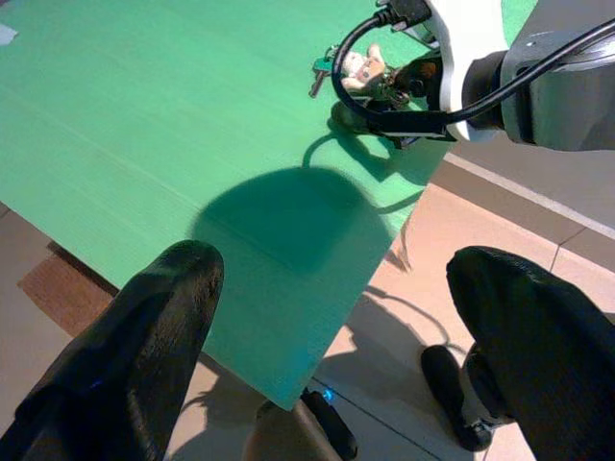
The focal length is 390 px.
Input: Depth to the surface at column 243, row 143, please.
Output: 29.8 centimeters
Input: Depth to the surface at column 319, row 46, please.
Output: 34.8 centimeters
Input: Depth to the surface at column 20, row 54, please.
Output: 33.2 centimeters
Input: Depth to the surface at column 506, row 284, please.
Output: 8.0 centimeters
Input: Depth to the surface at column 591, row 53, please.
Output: 17.5 centimeters
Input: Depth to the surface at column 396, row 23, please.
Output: 21.1 centimeters
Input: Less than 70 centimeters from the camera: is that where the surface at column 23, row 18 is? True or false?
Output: true
